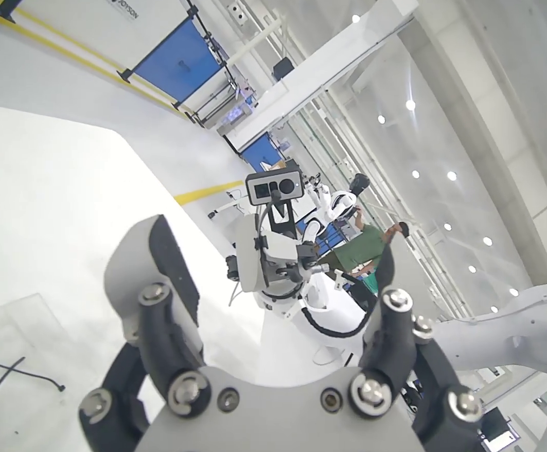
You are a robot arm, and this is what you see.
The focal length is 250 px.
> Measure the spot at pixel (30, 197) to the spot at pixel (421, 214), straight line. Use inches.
253.1
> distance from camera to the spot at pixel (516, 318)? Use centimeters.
37.9
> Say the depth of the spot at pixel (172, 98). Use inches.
144.8
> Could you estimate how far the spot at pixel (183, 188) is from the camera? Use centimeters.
242.0
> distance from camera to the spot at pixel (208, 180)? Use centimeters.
318.5
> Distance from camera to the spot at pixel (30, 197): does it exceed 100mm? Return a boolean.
true
